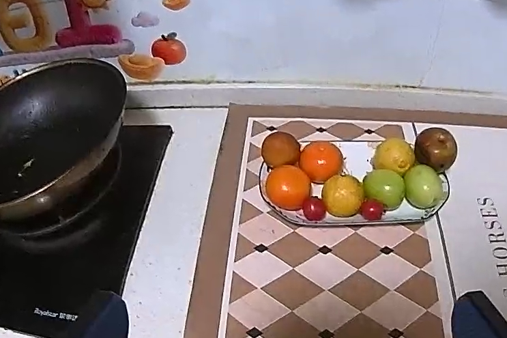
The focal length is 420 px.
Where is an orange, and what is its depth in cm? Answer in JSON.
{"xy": [286, 183], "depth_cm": 53.9}
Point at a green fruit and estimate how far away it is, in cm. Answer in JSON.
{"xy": [385, 186], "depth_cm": 54.1}
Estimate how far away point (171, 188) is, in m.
0.607
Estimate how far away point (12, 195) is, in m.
0.509
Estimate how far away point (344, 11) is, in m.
0.615
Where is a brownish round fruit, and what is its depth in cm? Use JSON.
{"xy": [278, 146], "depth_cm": 56.9}
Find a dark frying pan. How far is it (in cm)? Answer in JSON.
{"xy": [32, 140], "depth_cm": 57.9}
